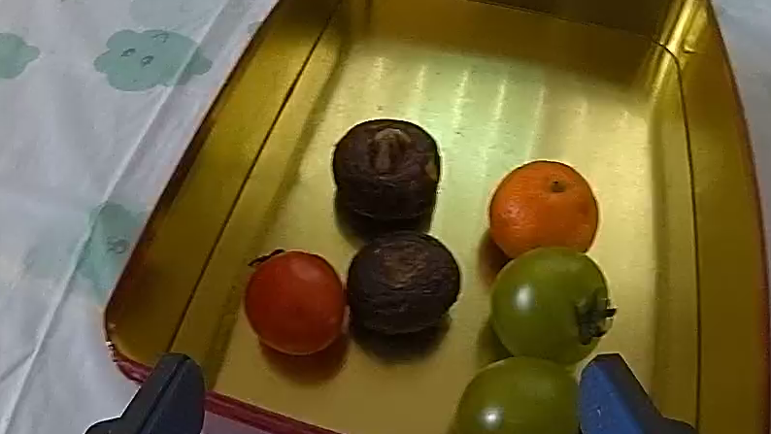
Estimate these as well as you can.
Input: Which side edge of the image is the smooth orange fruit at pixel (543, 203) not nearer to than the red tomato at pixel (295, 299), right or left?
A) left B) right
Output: A)
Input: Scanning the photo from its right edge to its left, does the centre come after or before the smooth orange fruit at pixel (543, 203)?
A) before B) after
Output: B)
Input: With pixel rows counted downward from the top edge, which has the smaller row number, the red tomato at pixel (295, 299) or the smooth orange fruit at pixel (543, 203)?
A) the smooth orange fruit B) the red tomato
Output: A)
